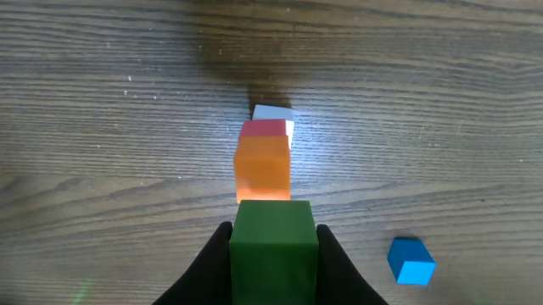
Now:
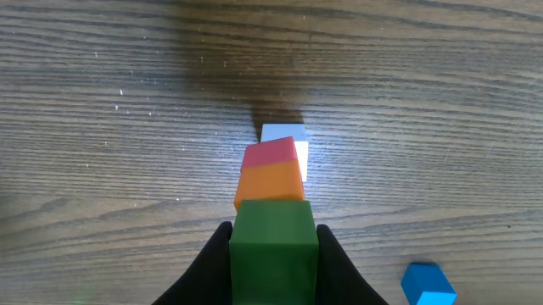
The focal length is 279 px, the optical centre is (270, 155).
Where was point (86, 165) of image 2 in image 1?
[98, 146]
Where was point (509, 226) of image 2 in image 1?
[483, 200]
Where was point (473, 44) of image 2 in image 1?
[436, 31]
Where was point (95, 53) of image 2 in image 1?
[107, 44]
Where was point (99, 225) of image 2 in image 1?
[109, 203]
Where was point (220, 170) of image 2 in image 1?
[217, 149]
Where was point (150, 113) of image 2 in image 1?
[155, 97]
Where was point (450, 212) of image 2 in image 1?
[428, 187]
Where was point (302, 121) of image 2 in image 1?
[289, 103]
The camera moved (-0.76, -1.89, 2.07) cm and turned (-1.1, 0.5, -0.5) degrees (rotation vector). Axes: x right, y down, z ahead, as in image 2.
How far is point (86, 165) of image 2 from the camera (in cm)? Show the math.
Match in image 1: (98, 146)
Lens distortion: small
With the camera's turn undone = (98, 146) rotated by (1.1, -0.5, 0.5) degrees = (95, 139)
Disparity in y = 139 - 165 = -26 px
Pixels from centre = 139 - 155 = -16 px
Depth = (focal length * move down - pixels from centre * move ahead) / disparity = (279 * (-1.89) - (-16) * 2.07) / (-26) = (-527.31 - (-33.12)) / (-26) = -494.19 / (-26) = 19.0 cm
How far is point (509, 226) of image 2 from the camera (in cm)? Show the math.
Match in image 1: (483, 200)
Lens distortion: small
With the camera's turn undone = (483, 200) rotated by (1.1, -0.5, 0.5) degrees = (478, 196)
Disparity in x = 478 - 509 = -31 px
Pixels from centre = 478 - 270 = 208 px
Depth = (focal length * move right - pixels from centre * move ahead) / disparity = (279 * (-0.76) - 208 * 2.07) / (-31) = (-212.04 - 430.56) / (-31) = -642.6 / (-31) = 20.7 cm
